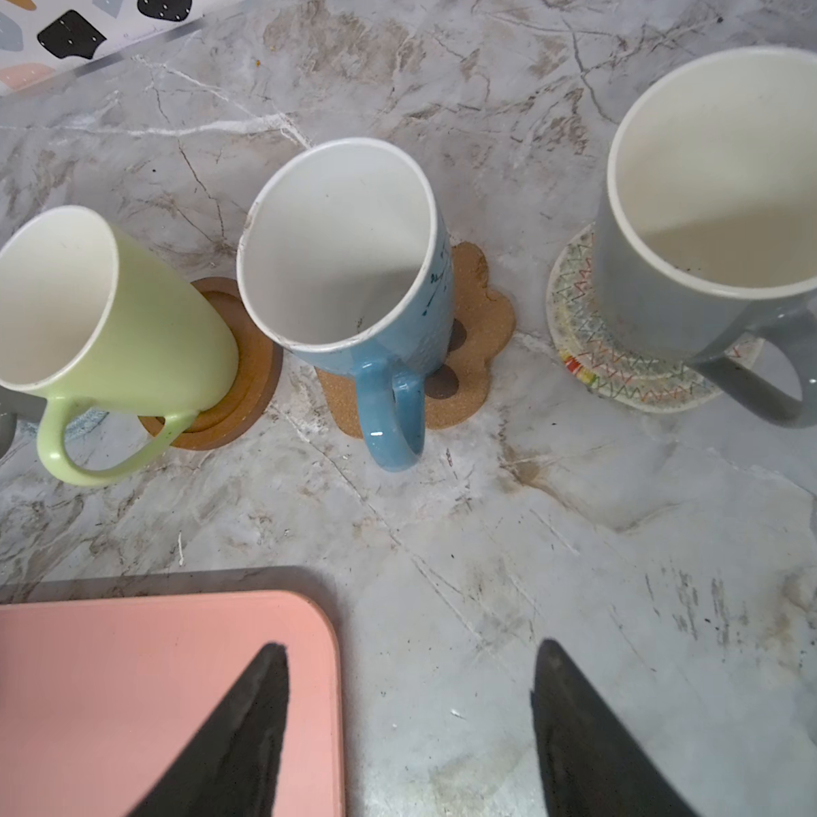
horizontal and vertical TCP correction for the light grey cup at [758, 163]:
13 cm right and 9 cm up
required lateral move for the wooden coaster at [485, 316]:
right
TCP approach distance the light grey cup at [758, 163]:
13 cm
